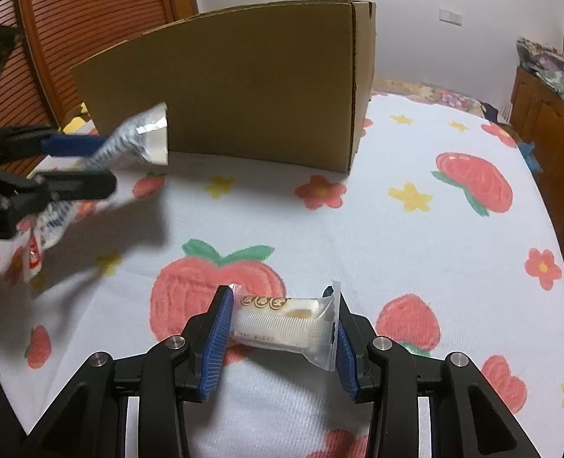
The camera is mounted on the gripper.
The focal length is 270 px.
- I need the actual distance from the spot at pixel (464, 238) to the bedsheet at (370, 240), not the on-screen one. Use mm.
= 67
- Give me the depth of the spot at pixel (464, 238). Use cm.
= 14.4
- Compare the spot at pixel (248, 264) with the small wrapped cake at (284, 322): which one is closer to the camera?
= small wrapped cake at (284, 322)
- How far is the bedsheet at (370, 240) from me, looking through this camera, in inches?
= 6.0
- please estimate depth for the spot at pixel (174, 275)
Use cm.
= 15.1
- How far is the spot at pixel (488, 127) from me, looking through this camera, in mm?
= 234
